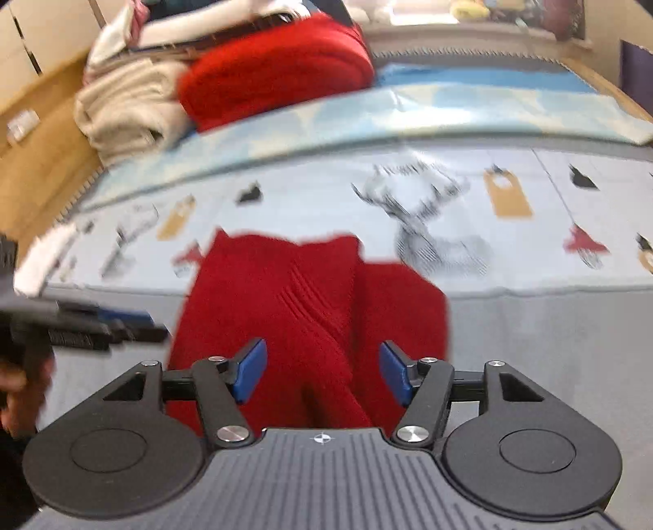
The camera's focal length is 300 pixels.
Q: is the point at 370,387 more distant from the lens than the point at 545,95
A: no
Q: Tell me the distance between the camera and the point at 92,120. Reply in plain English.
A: Roughly 90.9 cm from the viewpoint.
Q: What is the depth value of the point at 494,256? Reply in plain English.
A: Approximately 34.3 cm.
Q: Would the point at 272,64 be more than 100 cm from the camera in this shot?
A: no
